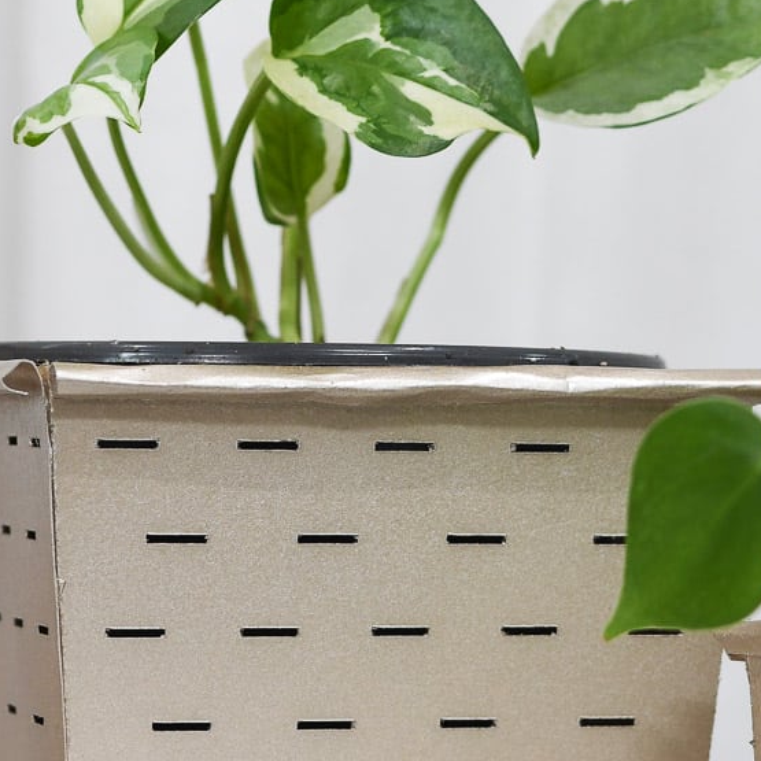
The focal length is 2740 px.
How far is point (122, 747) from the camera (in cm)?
47.5
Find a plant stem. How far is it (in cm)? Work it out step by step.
Pixel: (214, 151)
Opposite edges: (192, 26), (258, 322)
Span in pixels = sqrt((258 - 192)^2 + (322 - 26)^2) = 303 px
True span: about 6.0 cm
Depth = focal length * true span / span in pixels = 2740 * 6.0 / 303 = 54.3 cm
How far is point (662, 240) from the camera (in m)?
0.702
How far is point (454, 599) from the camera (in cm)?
48.4
